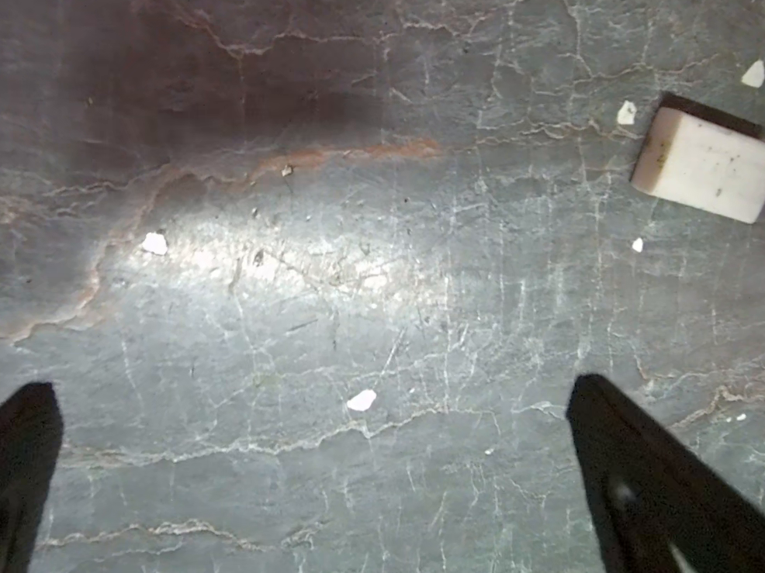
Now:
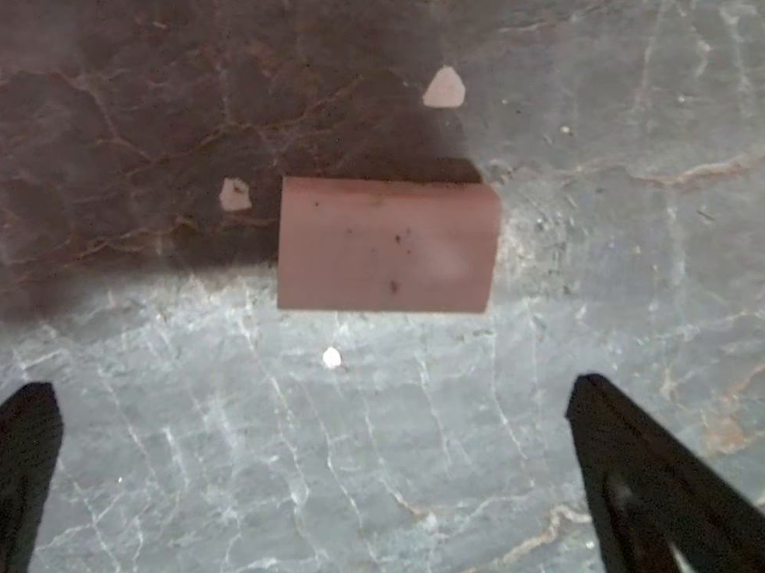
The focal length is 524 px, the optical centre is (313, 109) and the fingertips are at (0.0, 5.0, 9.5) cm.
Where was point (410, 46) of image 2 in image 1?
[747, 42]
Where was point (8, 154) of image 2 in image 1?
[512, 47]
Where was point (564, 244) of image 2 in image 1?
out of view
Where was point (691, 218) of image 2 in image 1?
out of view
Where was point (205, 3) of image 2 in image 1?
out of view
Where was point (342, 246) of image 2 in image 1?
[703, 157]
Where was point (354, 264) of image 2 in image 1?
[705, 171]
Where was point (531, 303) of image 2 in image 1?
[753, 230]
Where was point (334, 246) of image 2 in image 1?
[699, 156]
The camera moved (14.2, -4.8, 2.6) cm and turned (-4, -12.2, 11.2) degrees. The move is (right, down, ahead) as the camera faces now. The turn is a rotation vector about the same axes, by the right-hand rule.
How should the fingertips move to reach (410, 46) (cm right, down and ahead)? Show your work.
Same point in image 1: (747, 42)
Lens distortion: small
With the camera's turn undone = (747, 42) rotated by (4, 12.2, -11.2) degrees = (958, -135)
Shift in x = 958 − 410 = 548 px
Pixels from centre = 958 − 313 = 645 px
Depth = (focal length × move right − pixels from centre × move ahead) / shift = (524 × 14.2 − 645 × 2.6) / 548 = (7440.8 − 1677) / 548 = 5763.8 / 548 = 10.5 cm
Right of the camera = (x − centre x) × depth / focal length = (410 − 313) × 10.5 / 524 = 1.9 cm
Down from the camera = (y − centre y) × depth / focal length = (46 − 109) × 10.5 / 524 = -1.3 cm
Offset = (right, down, depth) − fingertips = (1.9, -1.3, 10.5) − (0.0, 5.0, 9.5) = (1.9, -6.3, 1.0) cm
Would closing now pinch that exact spot? no
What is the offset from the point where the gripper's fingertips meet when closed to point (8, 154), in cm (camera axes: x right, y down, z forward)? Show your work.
Same point in image 1: (512, 47)
Lens distortion: small
With the camera's turn undone = (512, 47) rotated by (4, 12.2, -11.2) degrees = (634, -54)
Shift in x = 634 − 8 = 626 px
Pixels from centre = 634 − 313 = 321 px
Depth = (focal length × move right − pixels from centre × move ahead) / shift = (524 × 14.2 − 321 × 2.6) / 626 = (7440.8 − 834.6) / 626 = 6606.2 / 626 = 10.6 cm
Right of the camera = (x − centre x) × depth / focal length = (8 − 313) × 10.6 / 524 = -6.2 cm
Down from the camera = (y − centre y) × depth / focal length = (154 − 109) × 10.6 / 524 = 0.9 cm
Offset = (right, down, depth) − fingertips = (-6.2, 0.9, 10.6) − (0.0, 5.0, 9.5) = (-6.2, -4.1, 1.1) cm
Would closing now pinch that exact spot? no
